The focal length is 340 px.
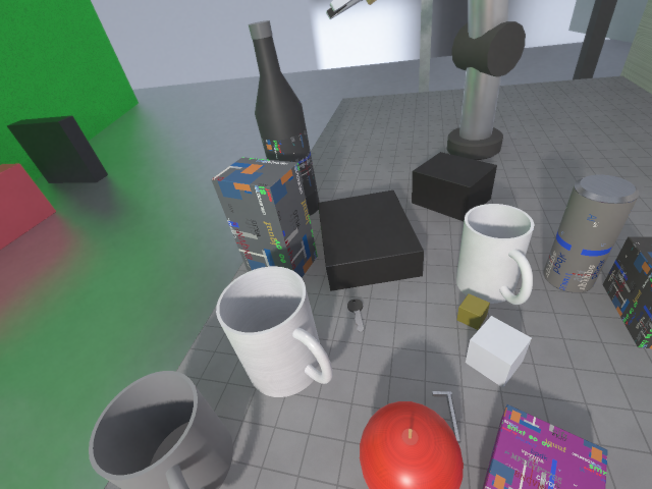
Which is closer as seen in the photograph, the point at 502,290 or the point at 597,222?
the point at 597,222

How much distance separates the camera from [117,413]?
11.12 inches

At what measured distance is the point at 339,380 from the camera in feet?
1.18

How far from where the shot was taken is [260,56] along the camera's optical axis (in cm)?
47.4

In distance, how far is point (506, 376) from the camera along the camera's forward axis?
12.50 inches

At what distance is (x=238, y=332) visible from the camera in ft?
0.96

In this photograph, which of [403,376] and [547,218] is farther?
[547,218]

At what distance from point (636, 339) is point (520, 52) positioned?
499mm

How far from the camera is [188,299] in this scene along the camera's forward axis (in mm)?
1415

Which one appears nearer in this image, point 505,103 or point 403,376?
point 403,376

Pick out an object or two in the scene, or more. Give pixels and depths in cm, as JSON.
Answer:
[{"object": "key", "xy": [357, 310], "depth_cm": 42.8}, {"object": "mug", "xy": [278, 345], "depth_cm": 30.4}, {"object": "bottle", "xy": [281, 113], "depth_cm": 50.1}]

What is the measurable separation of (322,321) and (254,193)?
0.591 feet

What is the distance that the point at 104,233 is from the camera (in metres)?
1.94

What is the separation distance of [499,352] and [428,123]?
70.9cm

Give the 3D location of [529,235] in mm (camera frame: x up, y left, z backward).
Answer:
(9, -214, -355)

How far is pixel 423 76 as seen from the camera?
1885 millimetres

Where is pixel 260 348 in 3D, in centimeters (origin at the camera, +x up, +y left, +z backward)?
(-9.3, 5.9, -30.1)
